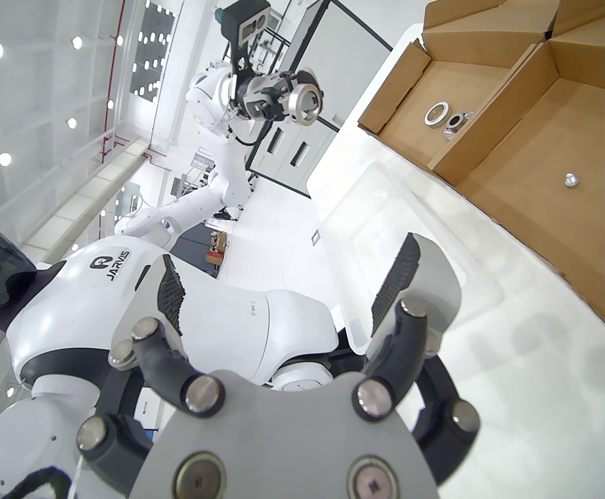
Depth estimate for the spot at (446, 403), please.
6.2 centimetres
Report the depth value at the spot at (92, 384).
32.3 centimetres
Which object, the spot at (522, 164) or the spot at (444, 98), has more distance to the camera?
the spot at (444, 98)
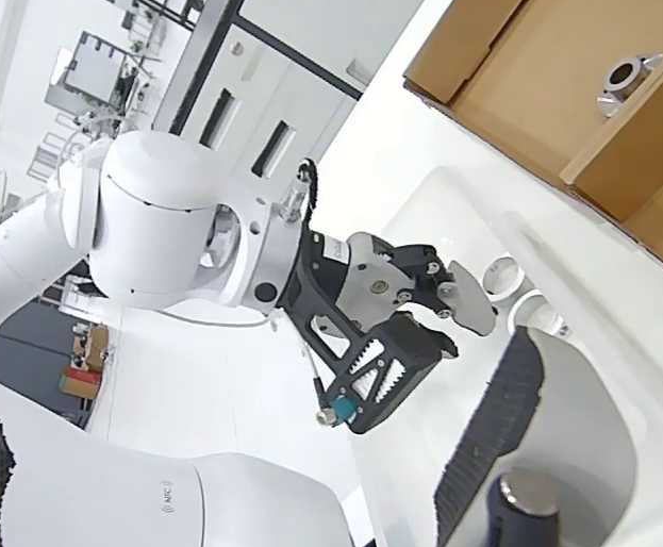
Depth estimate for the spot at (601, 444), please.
8.1 centimetres
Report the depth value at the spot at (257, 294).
33.2 centimetres
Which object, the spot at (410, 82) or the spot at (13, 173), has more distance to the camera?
the spot at (13, 173)
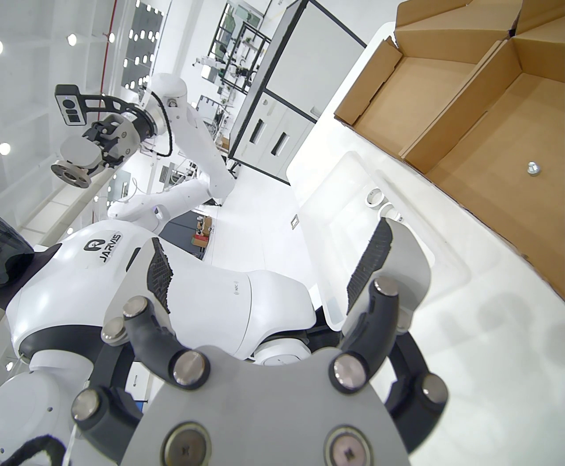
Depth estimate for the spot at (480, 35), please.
28.2 centimetres
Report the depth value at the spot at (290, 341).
49.9 centimetres
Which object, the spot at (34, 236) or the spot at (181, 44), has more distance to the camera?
the spot at (181, 44)
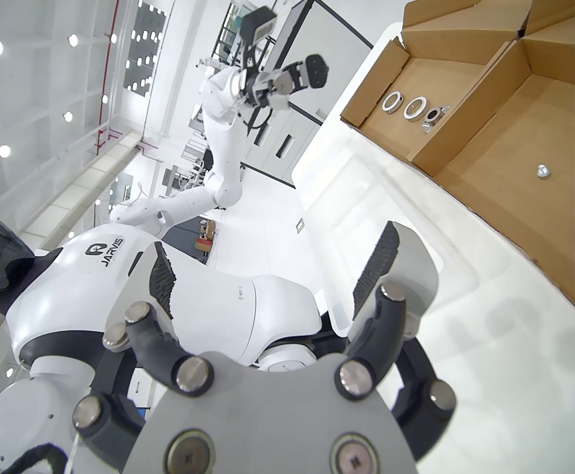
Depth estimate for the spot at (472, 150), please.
31.8 centimetres
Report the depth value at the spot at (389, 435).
4.6 centimetres
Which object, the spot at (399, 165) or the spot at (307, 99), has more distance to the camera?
the spot at (307, 99)
